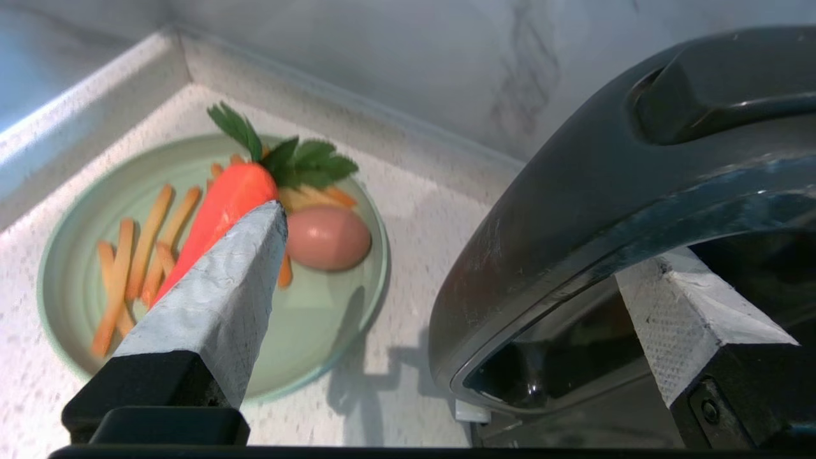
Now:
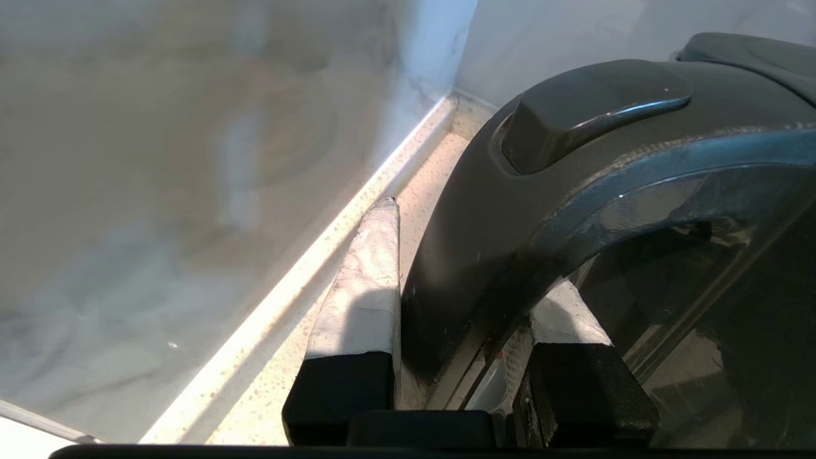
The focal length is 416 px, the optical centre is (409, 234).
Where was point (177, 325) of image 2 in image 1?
out of view
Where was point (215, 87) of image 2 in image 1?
out of view
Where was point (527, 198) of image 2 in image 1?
on the gripper
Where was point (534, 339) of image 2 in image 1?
on the gripper
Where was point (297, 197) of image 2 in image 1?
out of view
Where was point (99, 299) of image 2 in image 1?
out of view
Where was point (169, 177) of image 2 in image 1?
out of view
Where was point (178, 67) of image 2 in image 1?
out of view
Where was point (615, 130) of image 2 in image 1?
on the gripper
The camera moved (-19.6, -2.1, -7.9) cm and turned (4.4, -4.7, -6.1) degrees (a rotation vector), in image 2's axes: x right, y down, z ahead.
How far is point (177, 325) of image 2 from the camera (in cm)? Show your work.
Match in image 1: out of view, so can't triangulate
Depth by eye ≈ 20.6 cm
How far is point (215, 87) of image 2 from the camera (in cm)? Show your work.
Match in image 1: out of view, so can't triangulate
Depth by eye ≈ 15.1 cm
